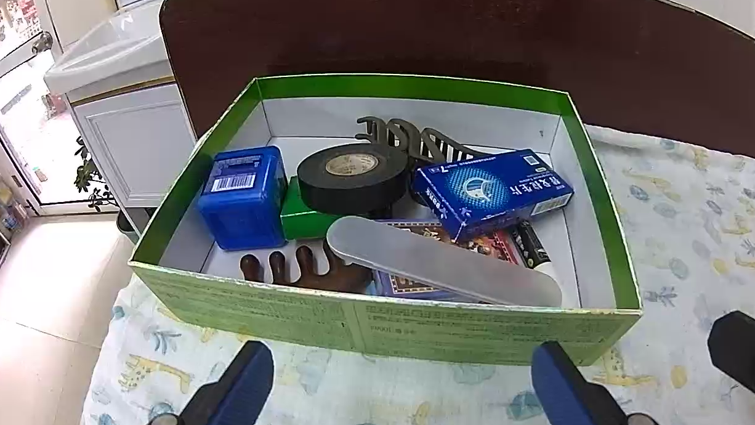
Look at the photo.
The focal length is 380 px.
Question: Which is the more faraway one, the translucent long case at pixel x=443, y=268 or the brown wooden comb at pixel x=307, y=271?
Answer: brown wooden comb

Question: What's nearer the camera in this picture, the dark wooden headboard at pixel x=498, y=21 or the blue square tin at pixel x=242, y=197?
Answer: blue square tin

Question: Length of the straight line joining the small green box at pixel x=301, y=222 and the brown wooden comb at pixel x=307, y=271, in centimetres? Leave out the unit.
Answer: 3.4

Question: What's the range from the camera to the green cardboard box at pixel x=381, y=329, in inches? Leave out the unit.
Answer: 7.2

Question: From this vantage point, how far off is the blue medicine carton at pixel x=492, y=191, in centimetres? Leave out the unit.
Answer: 25.6

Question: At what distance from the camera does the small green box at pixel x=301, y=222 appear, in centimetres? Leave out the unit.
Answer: 25.1

